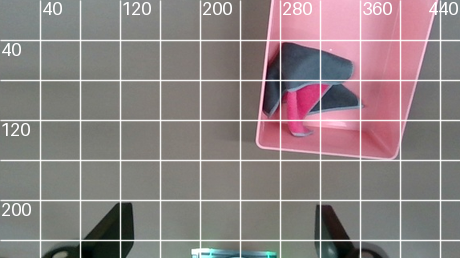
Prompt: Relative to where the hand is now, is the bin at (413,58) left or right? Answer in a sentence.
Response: The side of the gripper that the bin at (413,58) is on is the right.

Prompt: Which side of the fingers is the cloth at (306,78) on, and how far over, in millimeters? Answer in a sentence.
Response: Measured left/right from the fingertips, the cloth at (306,78) sits 119 mm right.

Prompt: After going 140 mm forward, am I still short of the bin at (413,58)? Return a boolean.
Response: true

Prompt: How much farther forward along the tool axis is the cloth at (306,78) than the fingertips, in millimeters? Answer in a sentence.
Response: The cloth at (306,78) lies ahead of the gripper tips, along the gripper axis, by 399 mm.

